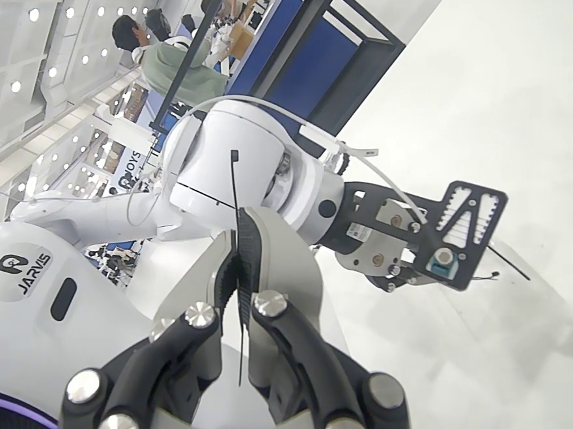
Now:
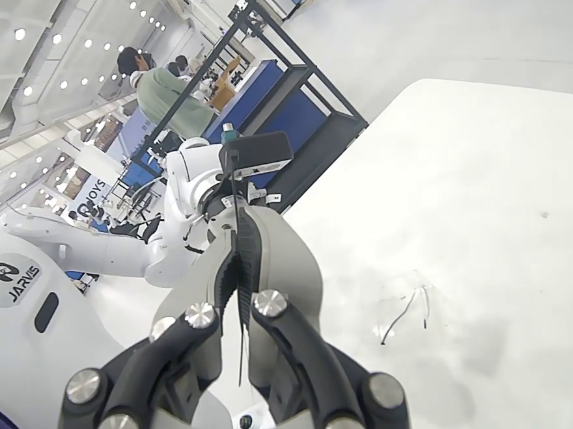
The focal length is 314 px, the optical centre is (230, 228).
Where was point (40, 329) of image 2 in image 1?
[58, 317]
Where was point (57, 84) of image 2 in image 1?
[79, 60]
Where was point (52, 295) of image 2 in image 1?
[68, 280]
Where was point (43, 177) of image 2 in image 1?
[82, 155]
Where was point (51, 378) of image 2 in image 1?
[74, 365]
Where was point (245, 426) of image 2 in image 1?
hidden
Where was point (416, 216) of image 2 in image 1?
[472, 151]
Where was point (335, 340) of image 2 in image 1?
[376, 305]
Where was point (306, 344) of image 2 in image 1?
on the gripper
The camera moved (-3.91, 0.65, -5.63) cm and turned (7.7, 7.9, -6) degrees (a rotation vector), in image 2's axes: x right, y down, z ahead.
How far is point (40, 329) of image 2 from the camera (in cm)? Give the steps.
In image 1: (58, 317)
Lens distortion: too large to triangulate
Depth ≈ 40.2 cm
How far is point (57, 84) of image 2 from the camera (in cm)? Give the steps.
In image 1: (79, 60)
Lens distortion: too large to triangulate
Depth ≈ 559.3 cm
